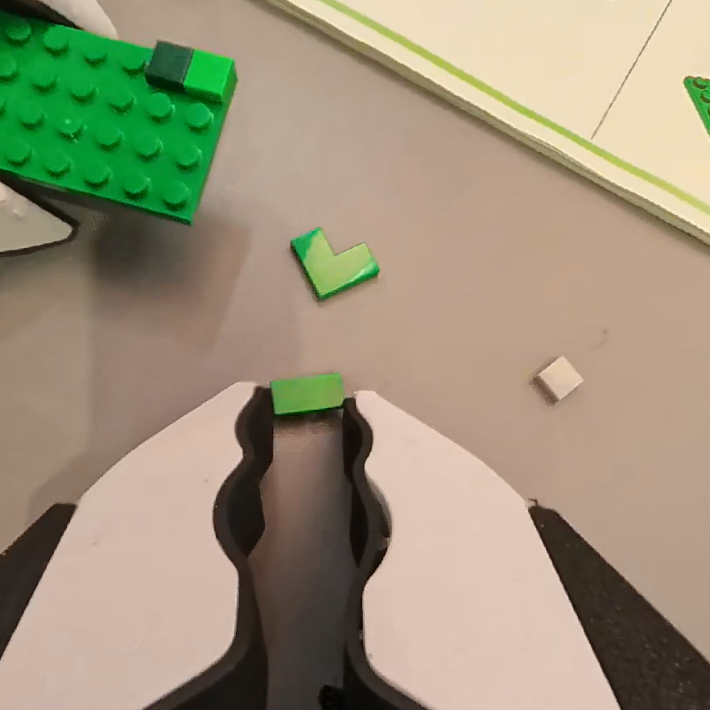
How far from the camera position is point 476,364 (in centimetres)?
15.7

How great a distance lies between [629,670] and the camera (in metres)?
0.069

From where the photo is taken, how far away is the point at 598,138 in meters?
0.174

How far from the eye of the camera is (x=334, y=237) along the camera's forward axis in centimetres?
16.2

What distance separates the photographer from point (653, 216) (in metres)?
0.173

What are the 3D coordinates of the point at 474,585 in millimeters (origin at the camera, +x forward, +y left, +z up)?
(79, -15, -30)

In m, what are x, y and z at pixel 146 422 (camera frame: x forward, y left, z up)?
(0.145, 0.048, -0.017)

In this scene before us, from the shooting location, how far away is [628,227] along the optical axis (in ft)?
0.561

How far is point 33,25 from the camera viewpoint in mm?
137

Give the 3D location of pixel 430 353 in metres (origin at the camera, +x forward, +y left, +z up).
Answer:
(0.156, -0.017, -0.002)

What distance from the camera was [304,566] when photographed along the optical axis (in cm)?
13.9

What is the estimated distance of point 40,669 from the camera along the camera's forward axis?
64 millimetres
